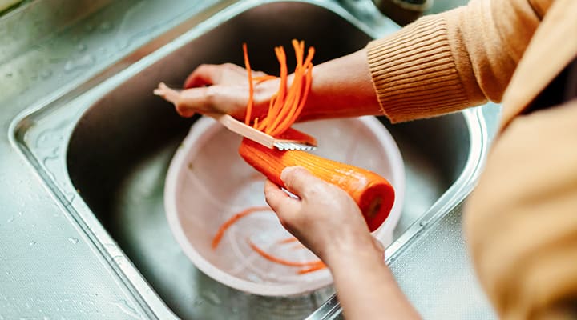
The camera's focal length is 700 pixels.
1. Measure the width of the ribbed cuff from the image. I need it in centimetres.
8.0 cm.
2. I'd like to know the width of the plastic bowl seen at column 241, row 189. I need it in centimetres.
26.3 cm.
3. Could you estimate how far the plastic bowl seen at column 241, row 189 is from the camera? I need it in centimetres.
81.9 cm.
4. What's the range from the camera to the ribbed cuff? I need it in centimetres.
60.3 cm.
